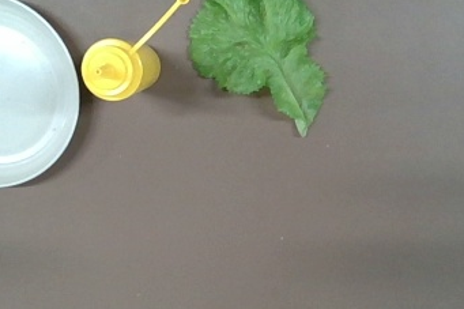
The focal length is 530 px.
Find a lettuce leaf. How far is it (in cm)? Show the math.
Position in the image: (252, 29)
Opposite edges: (201, 6), (326, 81)
Size in pixels = √((326 − 201)² + (81 − 6)²) = 146 px
True size ≈ 14.4 cm
Depth = focal length × true size / size in pixels = 530 × 14.4 / 146 = 52.3 cm
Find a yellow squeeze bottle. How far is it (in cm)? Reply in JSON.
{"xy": [119, 67], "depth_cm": 39.3}
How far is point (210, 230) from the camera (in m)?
0.574
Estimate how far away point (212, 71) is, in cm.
53.0
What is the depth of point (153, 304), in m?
0.598
